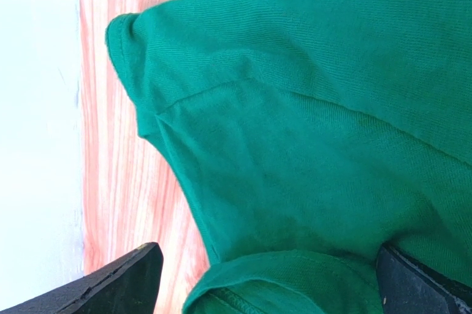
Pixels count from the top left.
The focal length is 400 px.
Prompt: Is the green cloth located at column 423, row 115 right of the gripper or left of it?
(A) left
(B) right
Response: B

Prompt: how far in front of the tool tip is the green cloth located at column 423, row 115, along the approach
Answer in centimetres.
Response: 1.5 cm.

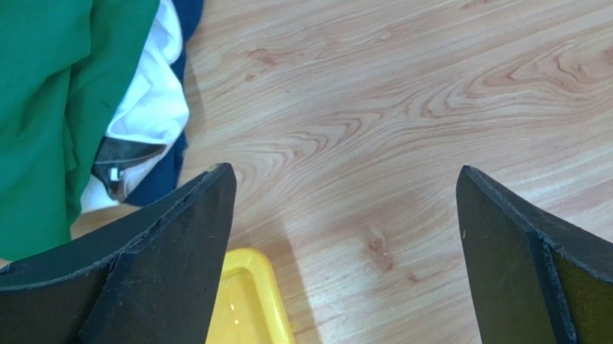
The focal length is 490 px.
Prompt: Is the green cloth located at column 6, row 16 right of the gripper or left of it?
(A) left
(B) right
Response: A

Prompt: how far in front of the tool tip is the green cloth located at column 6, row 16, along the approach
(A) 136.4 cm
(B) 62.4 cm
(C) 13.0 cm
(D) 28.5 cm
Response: C

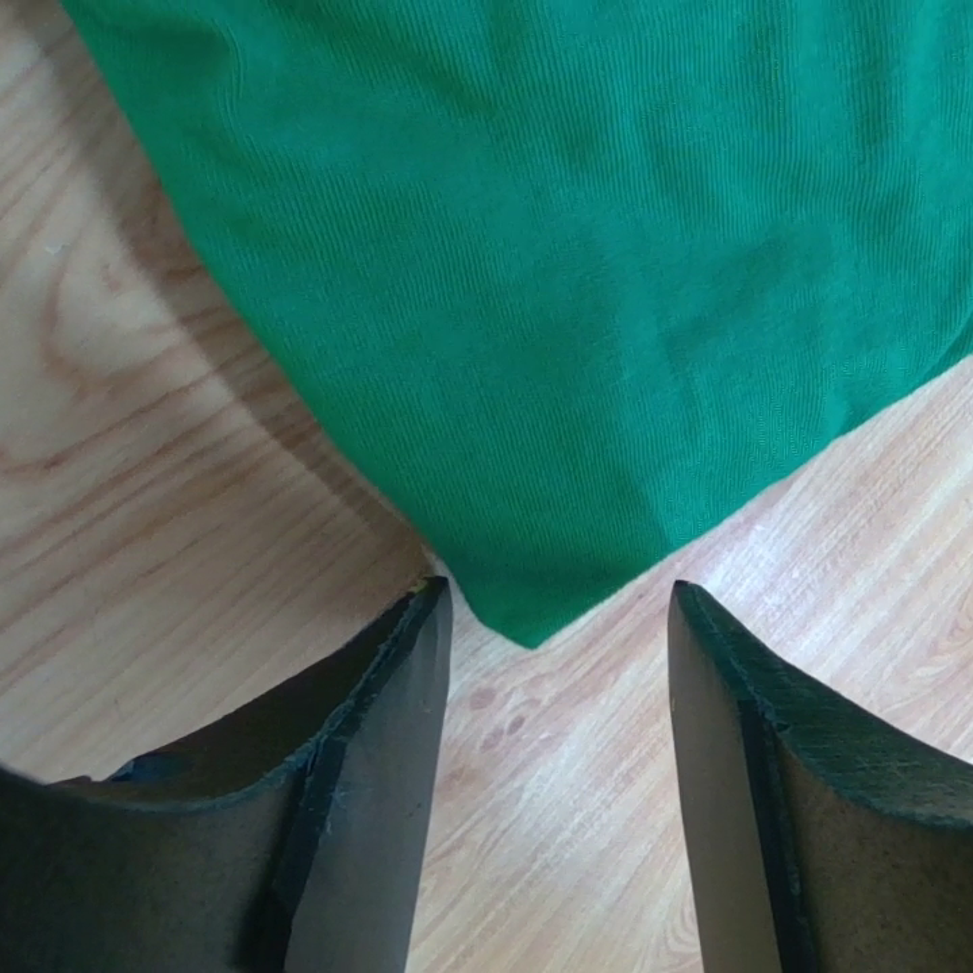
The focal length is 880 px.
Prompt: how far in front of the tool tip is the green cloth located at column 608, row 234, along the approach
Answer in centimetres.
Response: 1.7 cm.

